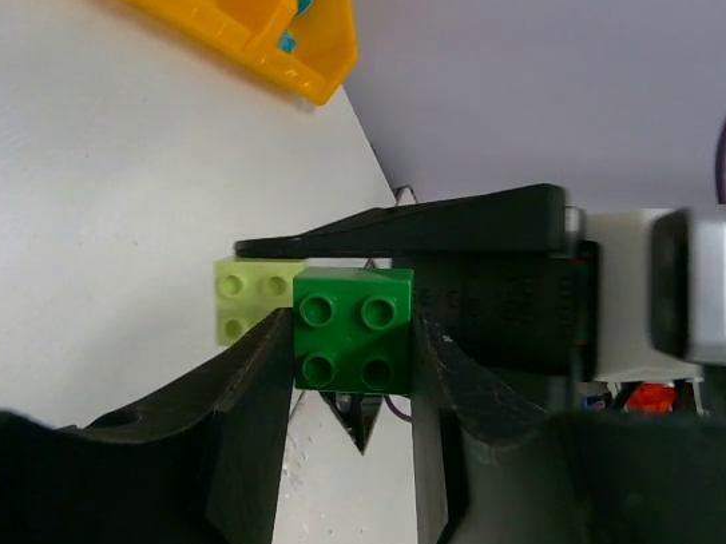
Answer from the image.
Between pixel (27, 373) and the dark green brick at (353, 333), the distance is 0.259 metres.
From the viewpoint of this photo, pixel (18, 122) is 0.318 metres away.
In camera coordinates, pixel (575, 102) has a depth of 0.657 metres.
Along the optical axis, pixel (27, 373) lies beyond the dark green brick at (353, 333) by 0.168 metres.
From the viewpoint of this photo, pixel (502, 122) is 0.704 metres away.
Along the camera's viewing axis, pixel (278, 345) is 0.122 metres out.
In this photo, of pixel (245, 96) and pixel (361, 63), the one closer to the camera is pixel (245, 96).
